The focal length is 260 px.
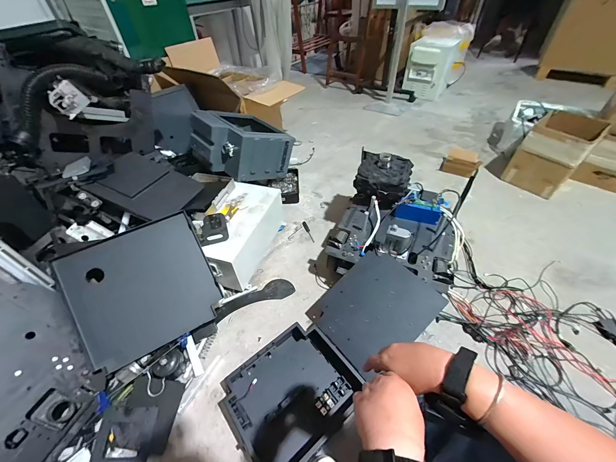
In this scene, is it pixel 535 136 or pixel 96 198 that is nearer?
pixel 96 198

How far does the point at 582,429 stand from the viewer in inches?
10.96

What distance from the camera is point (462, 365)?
339 millimetres

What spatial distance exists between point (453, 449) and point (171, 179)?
1.136 m

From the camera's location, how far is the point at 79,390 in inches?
29.30

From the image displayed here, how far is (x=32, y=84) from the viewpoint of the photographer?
0.844 metres

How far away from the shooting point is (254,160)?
3.954ft

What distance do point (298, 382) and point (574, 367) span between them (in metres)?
0.856

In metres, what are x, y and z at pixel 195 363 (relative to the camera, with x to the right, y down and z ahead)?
(-0.362, 0.427, 0.852)

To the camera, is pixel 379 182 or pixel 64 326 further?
pixel 379 182

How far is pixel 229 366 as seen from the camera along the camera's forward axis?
86.8 centimetres

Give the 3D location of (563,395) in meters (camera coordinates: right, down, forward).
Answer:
(0.737, 0.474, 0.761)

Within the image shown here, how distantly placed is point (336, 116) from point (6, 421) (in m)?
1.955

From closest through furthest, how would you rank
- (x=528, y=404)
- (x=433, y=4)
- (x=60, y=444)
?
(x=528, y=404), (x=60, y=444), (x=433, y=4)

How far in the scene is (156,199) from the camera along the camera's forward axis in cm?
97.3

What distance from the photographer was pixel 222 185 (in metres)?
1.123

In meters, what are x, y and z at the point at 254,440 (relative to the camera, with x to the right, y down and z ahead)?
(-0.143, 0.562, 0.708)

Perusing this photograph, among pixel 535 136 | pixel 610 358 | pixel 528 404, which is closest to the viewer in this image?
pixel 528 404

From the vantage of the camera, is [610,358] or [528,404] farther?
[610,358]

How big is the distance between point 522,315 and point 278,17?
86.60 inches

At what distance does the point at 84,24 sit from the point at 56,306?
1.643 metres

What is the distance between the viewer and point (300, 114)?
1.877 m

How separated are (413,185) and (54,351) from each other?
1254 millimetres
